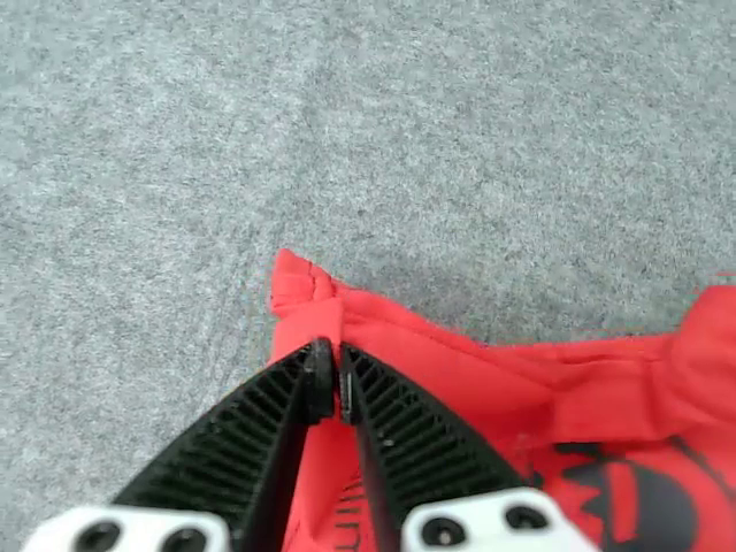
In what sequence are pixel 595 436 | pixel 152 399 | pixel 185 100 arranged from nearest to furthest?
1. pixel 595 436
2. pixel 152 399
3. pixel 185 100

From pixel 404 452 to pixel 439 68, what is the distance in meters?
0.27

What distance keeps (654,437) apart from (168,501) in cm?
19.7

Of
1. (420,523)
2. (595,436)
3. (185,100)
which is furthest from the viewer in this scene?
(185,100)

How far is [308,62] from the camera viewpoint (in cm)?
30.2

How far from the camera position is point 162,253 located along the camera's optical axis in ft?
0.89

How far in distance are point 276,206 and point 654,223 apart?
206 millimetres

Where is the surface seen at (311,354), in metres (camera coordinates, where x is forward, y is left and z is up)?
(0.129, 0.011, -0.021)

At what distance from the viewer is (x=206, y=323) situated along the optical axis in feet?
0.86

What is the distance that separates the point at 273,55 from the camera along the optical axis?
30.1cm

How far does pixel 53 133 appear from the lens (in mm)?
283

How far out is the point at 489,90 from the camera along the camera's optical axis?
30.4cm

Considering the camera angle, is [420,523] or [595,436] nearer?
[420,523]

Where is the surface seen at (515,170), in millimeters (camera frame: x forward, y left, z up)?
(292, -90, 55)

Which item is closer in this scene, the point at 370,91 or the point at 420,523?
the point at 420,523

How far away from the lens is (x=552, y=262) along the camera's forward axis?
0.28 metres

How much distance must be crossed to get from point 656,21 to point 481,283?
0.21 m

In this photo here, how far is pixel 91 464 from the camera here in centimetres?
24.3

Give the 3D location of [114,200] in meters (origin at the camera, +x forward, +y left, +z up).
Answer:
(0.275, 0.126, 0.036)

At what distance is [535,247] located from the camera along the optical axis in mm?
280

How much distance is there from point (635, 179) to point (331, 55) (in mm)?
186

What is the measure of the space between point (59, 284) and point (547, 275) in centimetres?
25.1

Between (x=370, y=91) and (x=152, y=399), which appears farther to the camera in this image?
(x=370, y=91)
